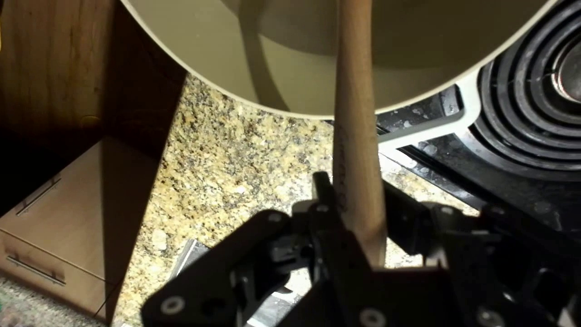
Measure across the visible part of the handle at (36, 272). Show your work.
True size ≈ 20.8 cm
Edges: (7, 256), (63, 286)
Size in the image = sqrt((63 - 7)^2 + (286 - 256)^2) = 64 px
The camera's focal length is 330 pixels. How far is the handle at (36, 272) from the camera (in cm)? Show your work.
Distance = focal length * true size / size in the image = 330 * 20.8 / 64 = 107.2 cm
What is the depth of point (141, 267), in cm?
74.0
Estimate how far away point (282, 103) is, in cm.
21.4
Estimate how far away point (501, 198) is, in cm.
35.0
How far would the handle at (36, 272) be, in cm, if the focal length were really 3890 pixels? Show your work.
Distance = focal length * true size / size in the image = 3890 * 20.8 / 64 = 1264.2 cm
